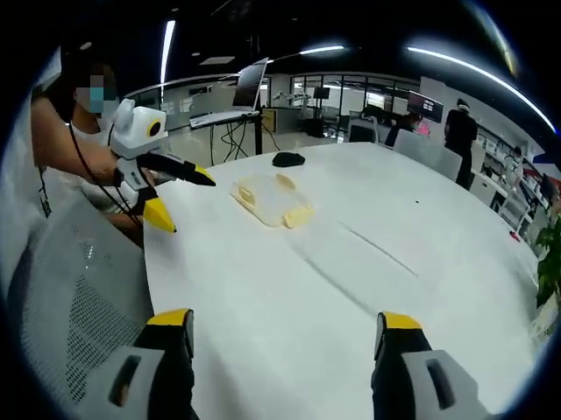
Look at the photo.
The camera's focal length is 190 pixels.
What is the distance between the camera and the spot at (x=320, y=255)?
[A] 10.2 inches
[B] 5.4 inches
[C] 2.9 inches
A

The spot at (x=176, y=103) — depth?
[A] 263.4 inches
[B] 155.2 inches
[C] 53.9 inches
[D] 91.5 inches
B

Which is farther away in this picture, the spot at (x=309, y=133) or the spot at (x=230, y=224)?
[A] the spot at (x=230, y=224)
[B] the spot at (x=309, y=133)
B

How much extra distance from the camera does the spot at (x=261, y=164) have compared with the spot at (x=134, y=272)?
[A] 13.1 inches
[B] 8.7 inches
A

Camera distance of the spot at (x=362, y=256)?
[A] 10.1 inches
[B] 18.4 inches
A

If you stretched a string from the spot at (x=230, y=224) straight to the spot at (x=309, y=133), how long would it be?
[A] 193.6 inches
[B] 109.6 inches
A

